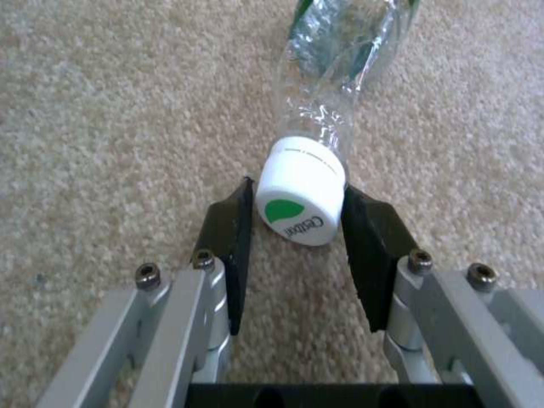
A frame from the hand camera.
Taking depth into account, what's the distance between point (x=236, y=54) and point (x=472, y=241)? In mm, please. A rough figure will do. Return JSON.
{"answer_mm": 151}

camera to point (x=168, y=198) distance pls
In mm, please. A rough figure will do. Return JSON.
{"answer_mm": 117}

Along the viewing direction, how far away is point (x=463, y=112)? In mm, please. A rough figure will do. Return JSON.
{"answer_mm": 182}

what depth is point (x=236, y=54) at
In mm, please. A rough figure will do. Return JSON.
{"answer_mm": 170}

How far back from point (x=514, y=272) is point (x=382, y=128) along the optical axis? In mm, please. A rough figure will do. Return JSON.
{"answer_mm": 32}

What is the distance between point (x=514, y=272) and point (x=463, y=112), measured point to point? In mm, please. A rough figure will do. Return JSON.
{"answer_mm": 89}

What's the length of the vector from point (x=382, y=128) to point (x=168, y=198)? In mm, please. A rough figure will do. Return JSON.
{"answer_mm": 122}

Are the camera and point (x=17, y=49) separated by more than 300 mm? Return JSON.
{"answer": false}

